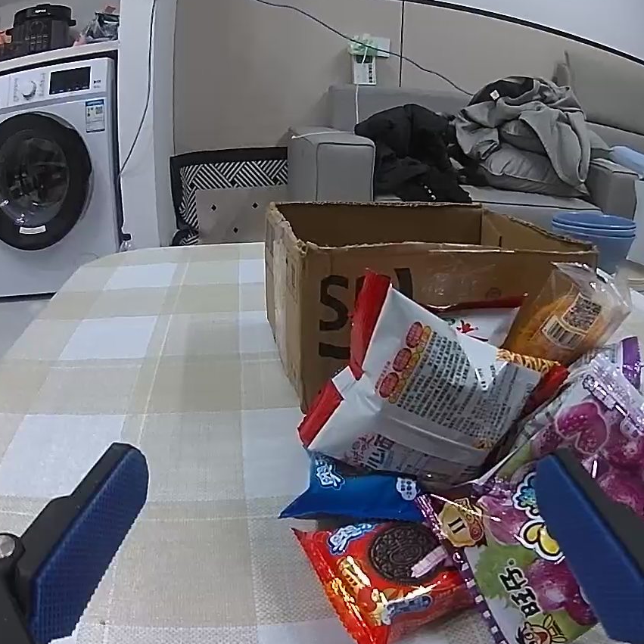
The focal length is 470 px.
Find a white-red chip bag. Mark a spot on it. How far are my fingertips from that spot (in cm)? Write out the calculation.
Where the fingertips would meet: pixel (339, 435), depth ≈ 13.1 cm
White-red chip bag: pixel (430, 392), depth ≈ 19.2 cm
Ahead = object depth − fingertip depth = 19.2 − 13.1 = 6.1 cm
Right of the fingertips ≈ 3.8 cm
Down from the fingertips ≈ -0.2 cm
Total distance = √(ahead² + right² + down²) = √(6.1² + 3.8² + (-0.2)²) = 7.2 cm
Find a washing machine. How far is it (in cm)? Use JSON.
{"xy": [44, 188], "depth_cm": 156.5}
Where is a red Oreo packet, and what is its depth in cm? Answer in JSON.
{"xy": [392, 574], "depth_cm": 15.9}
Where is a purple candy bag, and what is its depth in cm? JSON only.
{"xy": [641, 467], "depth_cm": 14.0}
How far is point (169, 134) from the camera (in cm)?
196.0
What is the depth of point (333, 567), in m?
0.168
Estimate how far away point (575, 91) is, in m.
2.333
